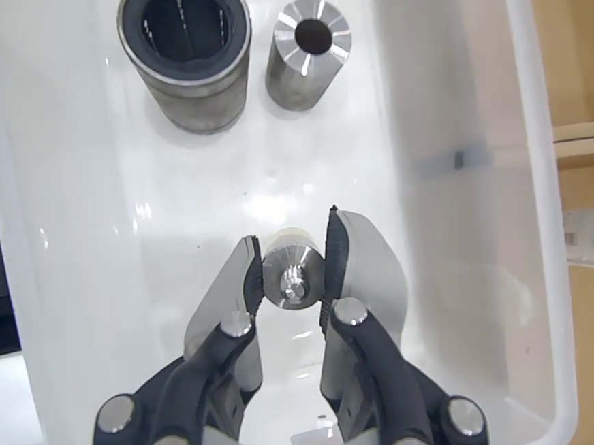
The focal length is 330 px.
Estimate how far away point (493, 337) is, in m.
0.16
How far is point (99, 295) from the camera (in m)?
0.18
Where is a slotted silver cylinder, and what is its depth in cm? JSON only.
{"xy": [306, 56], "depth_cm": 15.3}
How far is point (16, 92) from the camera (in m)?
0.12
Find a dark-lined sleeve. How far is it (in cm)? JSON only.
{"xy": [184, 64], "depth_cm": 12.6}
